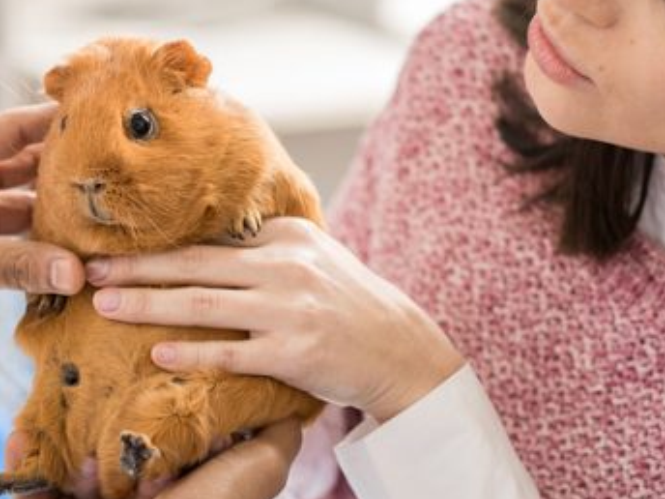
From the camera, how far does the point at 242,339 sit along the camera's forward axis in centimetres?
84

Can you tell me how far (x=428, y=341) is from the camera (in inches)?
36.8

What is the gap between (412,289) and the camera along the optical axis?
1142 mm

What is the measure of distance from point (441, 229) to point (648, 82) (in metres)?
0.31

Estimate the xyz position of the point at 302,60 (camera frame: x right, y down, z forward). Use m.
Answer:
(-0.05, -0.29, 2.21)

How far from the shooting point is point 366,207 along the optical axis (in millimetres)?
1239

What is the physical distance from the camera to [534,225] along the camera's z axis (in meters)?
1.12

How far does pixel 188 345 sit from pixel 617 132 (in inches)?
12.1

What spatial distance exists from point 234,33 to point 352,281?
1479 mm

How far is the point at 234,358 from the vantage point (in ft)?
2.70

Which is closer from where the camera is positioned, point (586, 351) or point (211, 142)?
point (211, 142)

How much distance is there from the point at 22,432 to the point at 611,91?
16.3 inches

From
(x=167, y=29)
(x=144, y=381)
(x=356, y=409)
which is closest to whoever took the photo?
(x=144, y=381)

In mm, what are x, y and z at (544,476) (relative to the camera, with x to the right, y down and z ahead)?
(156, 168, 1060)

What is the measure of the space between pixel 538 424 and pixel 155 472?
0.37 m

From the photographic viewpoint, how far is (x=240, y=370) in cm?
83

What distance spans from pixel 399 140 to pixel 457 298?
0.51ft

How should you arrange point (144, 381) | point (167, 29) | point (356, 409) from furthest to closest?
point (167, 29) → point (356, 409) → point (144, 381)

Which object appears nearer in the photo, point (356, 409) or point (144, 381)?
point (144, 381)

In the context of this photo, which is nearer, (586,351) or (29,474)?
(29,474)

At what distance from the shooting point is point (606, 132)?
35.9 inches

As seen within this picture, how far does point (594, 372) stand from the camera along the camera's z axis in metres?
1.07

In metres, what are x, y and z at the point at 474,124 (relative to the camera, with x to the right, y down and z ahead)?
(0.11, -0.10, 1.17)
